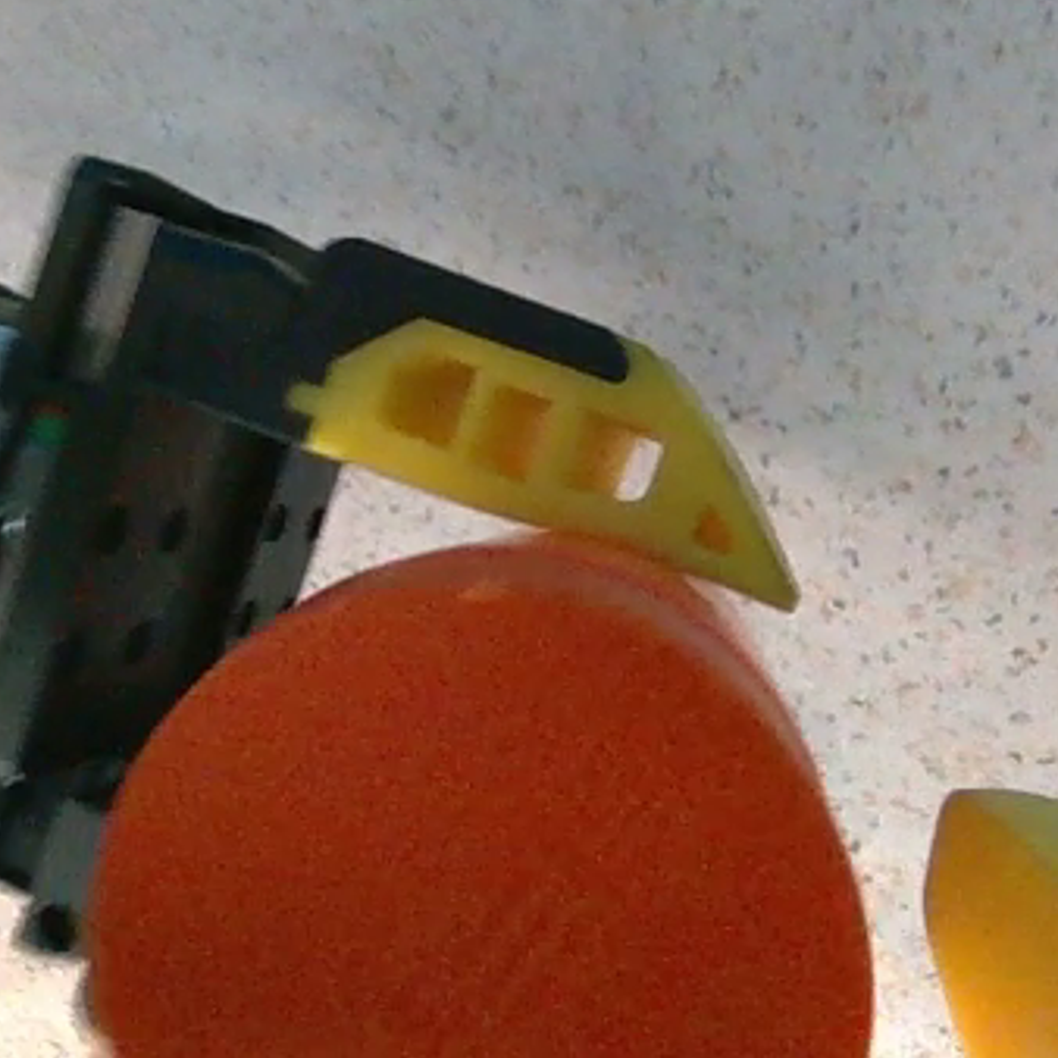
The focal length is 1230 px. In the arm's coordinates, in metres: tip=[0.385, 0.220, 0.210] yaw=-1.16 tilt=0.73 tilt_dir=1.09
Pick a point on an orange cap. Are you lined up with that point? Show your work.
Orange cap: pixel (477, 859)
Going straight down, the gripper lands at: (448, 855)
Offset right in the picture ≈ 0.011 m
Offset up in the picture ≈ 0.005 m
Picture right, in the arm's axes = (cos(yaw), sin(yaw)) = (cos(-1.16), sin(-1.16)) = (0.399, -0.917)
Picture up, in the arm's axes = (-sin(yaw), cos(yaw)) = (0.917, 0.399)
Move = offset right × picture right + offset up × picture up = 0.011 × (0.399, -0.917) + 0.005 × (0.917, 0.399) = (0.009, -0.008) m
Goal = tip + move = (0.385, 0.220) + (0.009, -0.008) = (0.394, 0.212) m
Length of the move = √(0.009² + (-0.008)²) = 0.012 m
Lined up (within 0.02 m)? 0.012 < 0.02, so yes
